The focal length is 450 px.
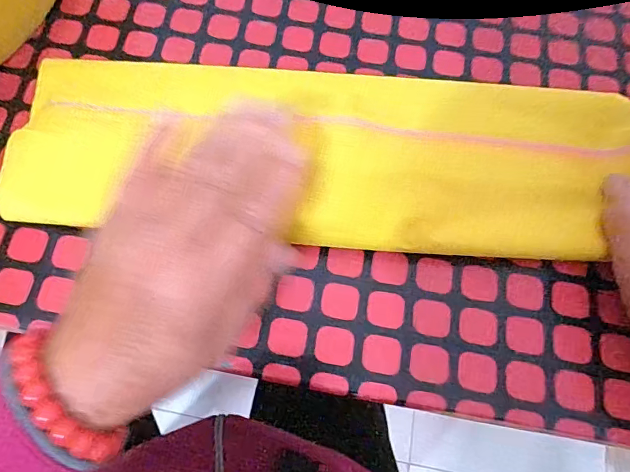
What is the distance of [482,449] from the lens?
3.358 ft

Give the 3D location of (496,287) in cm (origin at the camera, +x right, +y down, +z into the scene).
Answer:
(10.4, 3.0, 26.9)

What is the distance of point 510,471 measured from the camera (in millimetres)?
1012

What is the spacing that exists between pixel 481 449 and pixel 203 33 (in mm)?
1042

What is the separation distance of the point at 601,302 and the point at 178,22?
0.32m

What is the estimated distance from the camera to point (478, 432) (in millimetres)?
1029

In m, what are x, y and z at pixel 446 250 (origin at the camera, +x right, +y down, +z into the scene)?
(0.073, 0.008, 0.260)

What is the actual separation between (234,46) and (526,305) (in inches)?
9.70

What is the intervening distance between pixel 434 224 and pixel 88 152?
0.20 meters

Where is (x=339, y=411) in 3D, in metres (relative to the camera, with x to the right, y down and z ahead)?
(0.026, 0.196, 0.503)

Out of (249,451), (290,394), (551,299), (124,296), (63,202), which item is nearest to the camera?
(124,296)

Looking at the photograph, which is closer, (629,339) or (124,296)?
(124,296)

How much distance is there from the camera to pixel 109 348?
0.18 m

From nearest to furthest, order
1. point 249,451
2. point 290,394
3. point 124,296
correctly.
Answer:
point 124,296 → point 249,451 → point 290,394

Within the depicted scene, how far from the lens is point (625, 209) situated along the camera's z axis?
0.854ft

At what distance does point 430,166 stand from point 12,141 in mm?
234

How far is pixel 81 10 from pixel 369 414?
1.546 ft

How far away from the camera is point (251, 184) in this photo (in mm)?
193

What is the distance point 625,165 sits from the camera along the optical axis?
27.3cm

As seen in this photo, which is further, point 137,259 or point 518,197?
point 518,197

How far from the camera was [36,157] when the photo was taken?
238mm

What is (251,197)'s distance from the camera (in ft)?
0.63
